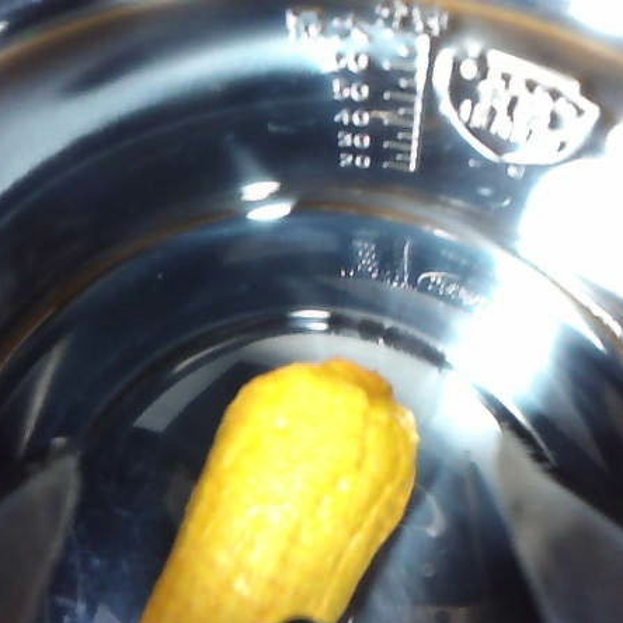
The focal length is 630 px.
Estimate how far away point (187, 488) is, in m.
0.161
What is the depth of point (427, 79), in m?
0.106
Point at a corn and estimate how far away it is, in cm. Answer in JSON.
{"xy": [288, 528], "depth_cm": 11.1}
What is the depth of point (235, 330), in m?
0.167
